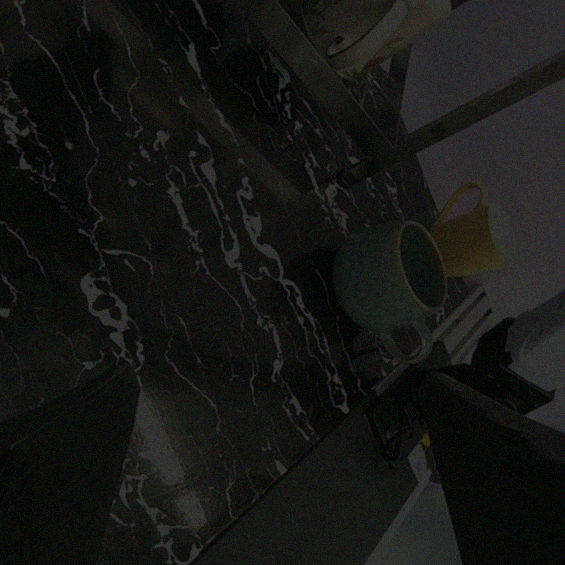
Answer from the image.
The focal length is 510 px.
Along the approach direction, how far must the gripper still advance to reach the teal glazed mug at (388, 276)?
0.248 m
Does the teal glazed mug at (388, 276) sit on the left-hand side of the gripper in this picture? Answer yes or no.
no
